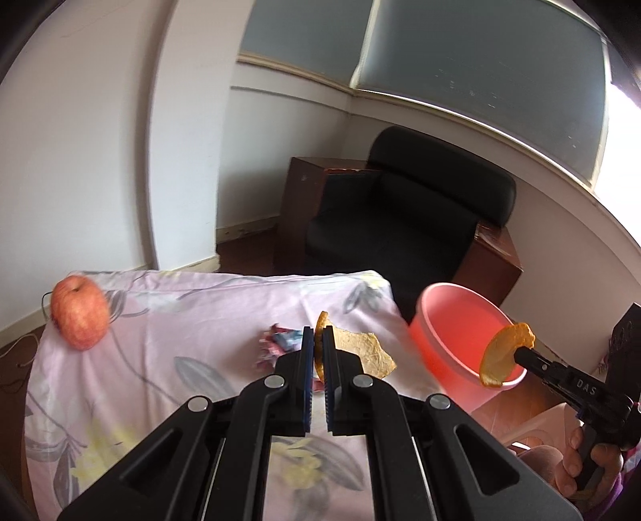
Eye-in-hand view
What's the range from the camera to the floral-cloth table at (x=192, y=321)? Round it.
Maybe 10 in.

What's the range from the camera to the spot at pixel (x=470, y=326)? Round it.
Maybe 16 in.

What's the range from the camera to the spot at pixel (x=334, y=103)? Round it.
Maybe 50 in.

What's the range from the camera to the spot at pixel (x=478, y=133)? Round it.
Maybe 37 in.

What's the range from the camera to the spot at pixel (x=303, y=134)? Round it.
Maybe 51 in.

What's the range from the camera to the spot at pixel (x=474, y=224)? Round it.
Maybe 37 in.

